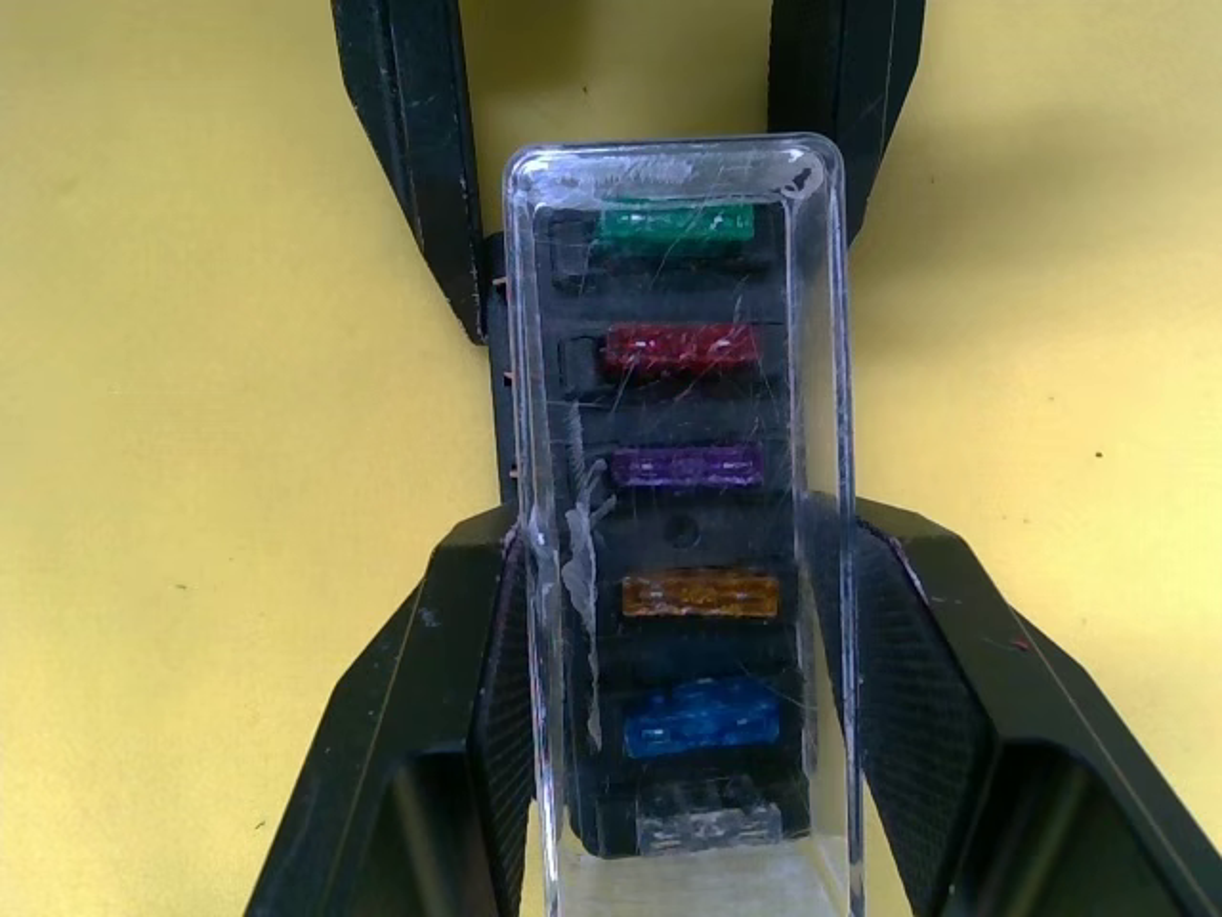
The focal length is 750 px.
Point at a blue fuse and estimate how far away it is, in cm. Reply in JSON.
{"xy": [711, 711], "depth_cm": 9.0}
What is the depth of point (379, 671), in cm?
6.6
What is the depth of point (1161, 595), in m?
0.126
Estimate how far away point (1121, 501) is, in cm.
12.5
